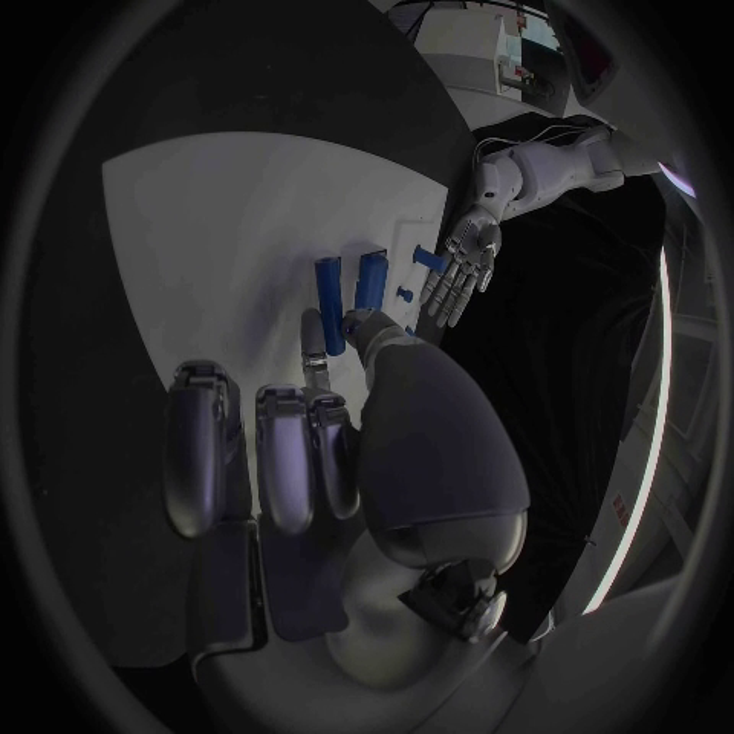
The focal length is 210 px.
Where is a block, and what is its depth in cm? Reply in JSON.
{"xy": [372, 279], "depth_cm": 16.2}
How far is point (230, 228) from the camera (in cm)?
8.4
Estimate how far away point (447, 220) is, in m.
0.322
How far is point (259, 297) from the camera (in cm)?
11.5
